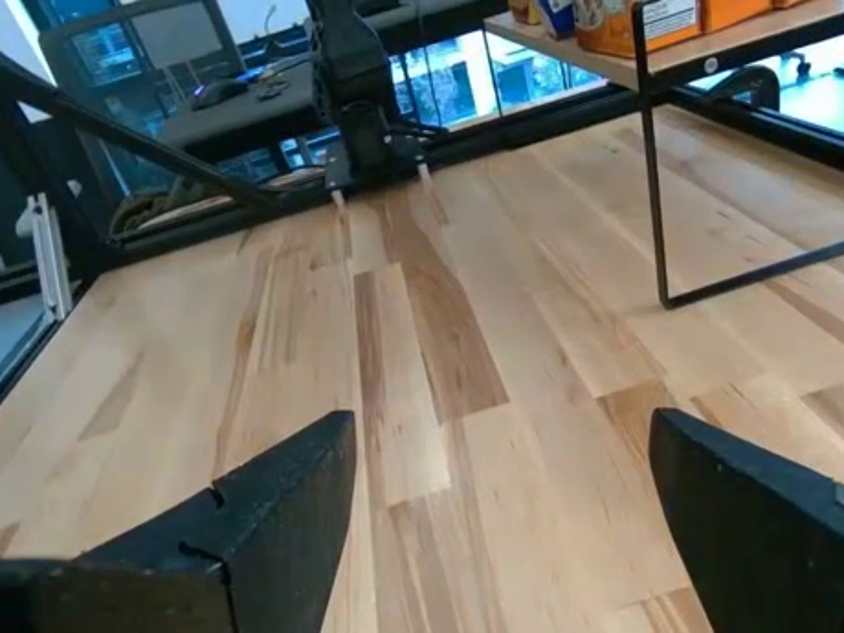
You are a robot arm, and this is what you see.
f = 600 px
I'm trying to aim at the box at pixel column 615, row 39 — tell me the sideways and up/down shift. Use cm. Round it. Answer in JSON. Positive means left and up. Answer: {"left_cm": -8, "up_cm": 9}
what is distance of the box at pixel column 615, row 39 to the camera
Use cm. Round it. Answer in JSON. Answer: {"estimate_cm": 34}
